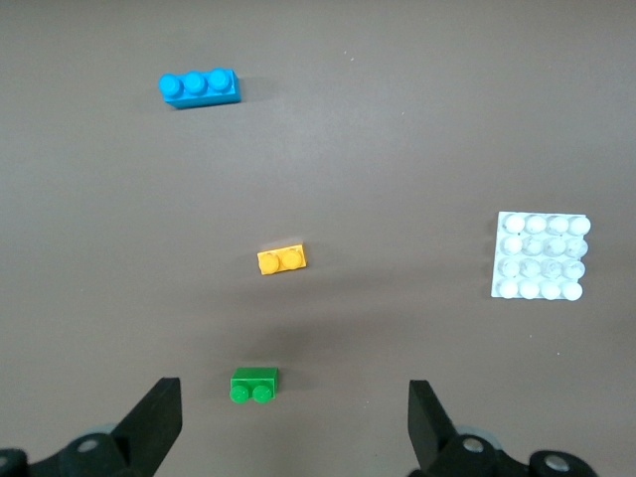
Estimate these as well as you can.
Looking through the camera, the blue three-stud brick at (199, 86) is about 486 mm away.
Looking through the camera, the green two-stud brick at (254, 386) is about 555 mm away.
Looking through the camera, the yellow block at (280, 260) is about 530 mm away.
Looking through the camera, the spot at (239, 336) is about 583 mm away.
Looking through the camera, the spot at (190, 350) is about 586 mm away.
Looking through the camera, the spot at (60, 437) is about 605 mm away.
